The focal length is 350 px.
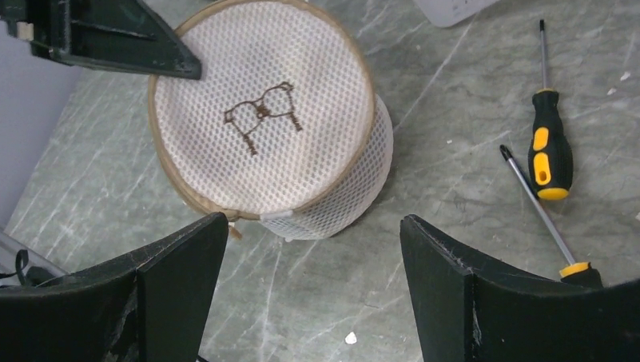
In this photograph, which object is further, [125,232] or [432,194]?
[125,232]

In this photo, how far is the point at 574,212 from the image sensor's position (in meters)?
0.234

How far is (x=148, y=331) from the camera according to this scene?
86 mm

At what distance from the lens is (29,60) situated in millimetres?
626

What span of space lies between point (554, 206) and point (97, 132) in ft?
2.100

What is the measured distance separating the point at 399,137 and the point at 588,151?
142 mm

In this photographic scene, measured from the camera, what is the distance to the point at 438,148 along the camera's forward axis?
0.295 meters

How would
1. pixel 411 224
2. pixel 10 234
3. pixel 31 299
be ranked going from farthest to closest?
pixel 10 234
pixel 411 224
pixel 31 299

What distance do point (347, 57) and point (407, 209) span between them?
5.19 inches

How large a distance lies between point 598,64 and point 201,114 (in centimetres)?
29.9

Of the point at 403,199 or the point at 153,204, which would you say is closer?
the point at 403,199

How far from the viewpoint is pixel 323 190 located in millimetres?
229

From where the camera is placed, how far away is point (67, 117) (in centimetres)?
64.5

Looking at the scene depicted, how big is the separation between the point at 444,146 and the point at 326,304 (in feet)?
0.554

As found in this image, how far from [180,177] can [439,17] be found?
25.7 centimetres

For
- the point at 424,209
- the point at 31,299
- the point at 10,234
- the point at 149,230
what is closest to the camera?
the point at 31,299

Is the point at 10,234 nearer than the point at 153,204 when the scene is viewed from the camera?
No

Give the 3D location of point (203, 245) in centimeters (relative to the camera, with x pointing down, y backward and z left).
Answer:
(2.3, -12.3, 4.1)

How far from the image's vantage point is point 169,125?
0.243m

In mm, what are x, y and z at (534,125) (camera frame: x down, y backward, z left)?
(-41, -252, -159)

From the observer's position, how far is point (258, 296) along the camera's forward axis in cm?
33.2

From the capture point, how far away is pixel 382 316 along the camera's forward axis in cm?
27.3

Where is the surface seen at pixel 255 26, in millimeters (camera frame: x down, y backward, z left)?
(-114, -255, 48)
